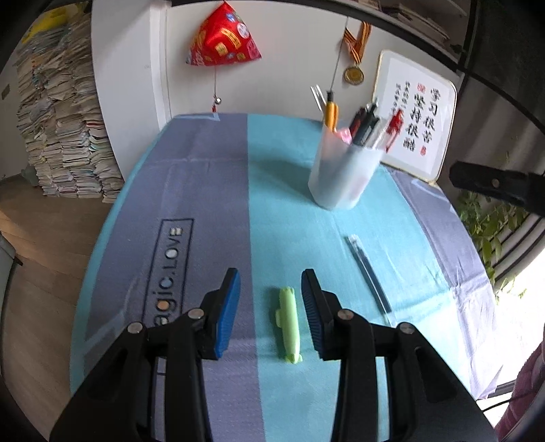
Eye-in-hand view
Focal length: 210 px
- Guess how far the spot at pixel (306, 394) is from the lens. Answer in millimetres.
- 124 millimetres.
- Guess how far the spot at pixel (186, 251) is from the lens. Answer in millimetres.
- 195 millimetres.
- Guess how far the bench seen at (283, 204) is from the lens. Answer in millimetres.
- 252 millimetres.
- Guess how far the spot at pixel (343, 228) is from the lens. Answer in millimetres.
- 240 millimetres.
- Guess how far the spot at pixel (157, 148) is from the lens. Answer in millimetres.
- 300 millimetres.
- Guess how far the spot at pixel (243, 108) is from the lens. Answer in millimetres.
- 592 millimetres.
